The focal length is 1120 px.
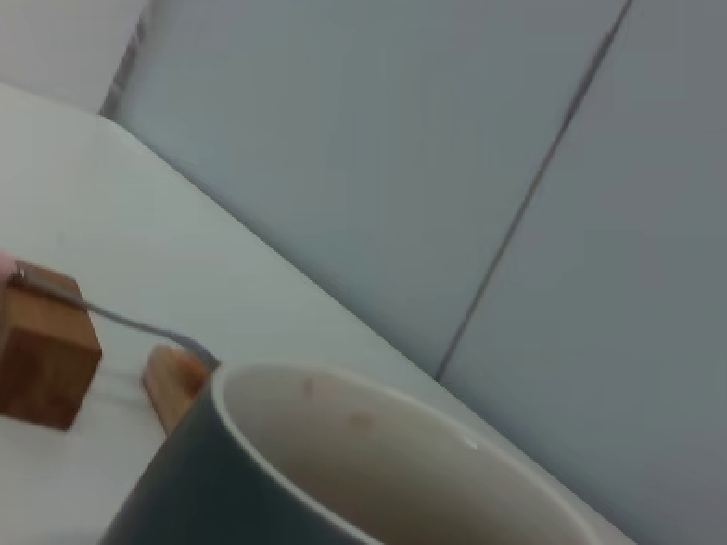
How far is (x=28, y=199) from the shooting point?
1.915 ft

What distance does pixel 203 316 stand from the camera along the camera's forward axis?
1.764 feet

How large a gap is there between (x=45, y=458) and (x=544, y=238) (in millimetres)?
333

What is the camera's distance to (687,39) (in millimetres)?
558

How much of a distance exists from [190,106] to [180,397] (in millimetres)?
483

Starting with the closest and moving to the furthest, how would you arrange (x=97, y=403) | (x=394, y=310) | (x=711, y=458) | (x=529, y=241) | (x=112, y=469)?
(x=112, y=469), (x=97, y=403), (x=711, y=458), (x=529, y=241), (x=394, y=310)

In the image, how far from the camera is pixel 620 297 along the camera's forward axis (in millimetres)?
561

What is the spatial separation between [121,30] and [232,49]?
11.5cm

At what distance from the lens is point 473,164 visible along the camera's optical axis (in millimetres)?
639

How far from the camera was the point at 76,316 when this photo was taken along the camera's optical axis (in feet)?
1.204

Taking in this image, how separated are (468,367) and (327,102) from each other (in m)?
0.215

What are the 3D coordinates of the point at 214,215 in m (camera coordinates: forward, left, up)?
(0.754, 0.101, 0.038)

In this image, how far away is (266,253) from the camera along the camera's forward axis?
0.728 meters

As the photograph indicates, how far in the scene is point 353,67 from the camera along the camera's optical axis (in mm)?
722

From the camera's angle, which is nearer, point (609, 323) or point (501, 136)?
point (609, 323)

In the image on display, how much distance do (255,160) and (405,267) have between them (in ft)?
0.553

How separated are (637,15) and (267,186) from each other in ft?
0.928

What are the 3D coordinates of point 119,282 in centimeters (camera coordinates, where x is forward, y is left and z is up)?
(52.6, 11.5, -0.5)

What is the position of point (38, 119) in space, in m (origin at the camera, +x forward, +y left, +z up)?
(0.775, 0.228, 0.107)

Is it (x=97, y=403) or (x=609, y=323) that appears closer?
(x=97, y=403)

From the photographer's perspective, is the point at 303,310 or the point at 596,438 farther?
the point at 303,310

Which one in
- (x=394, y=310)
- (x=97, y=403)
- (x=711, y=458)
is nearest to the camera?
(x=97, y=403)

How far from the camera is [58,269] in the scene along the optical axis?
0.501m
